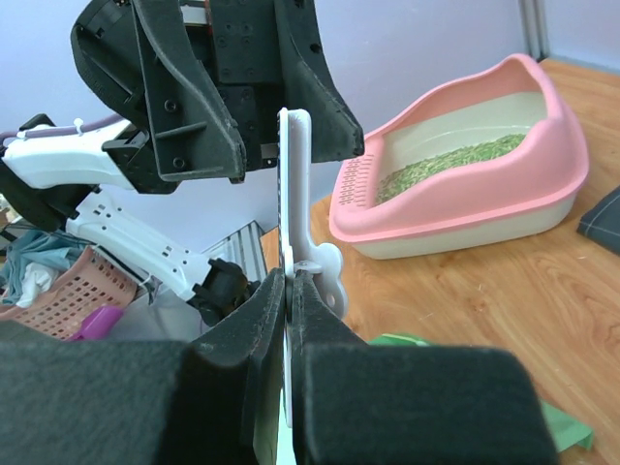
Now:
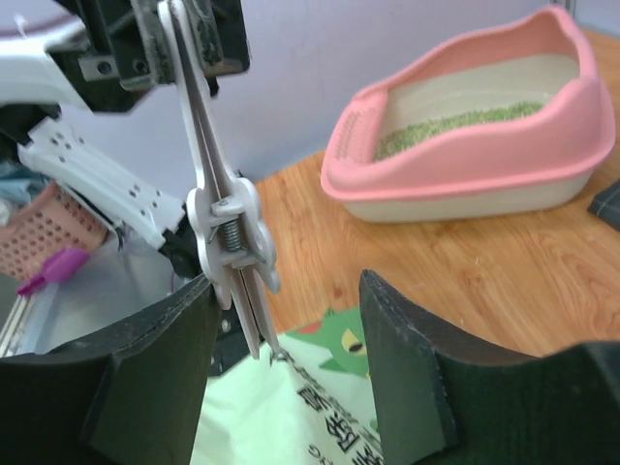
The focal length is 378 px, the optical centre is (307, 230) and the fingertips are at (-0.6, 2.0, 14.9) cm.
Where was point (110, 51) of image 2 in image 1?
[154, 151]
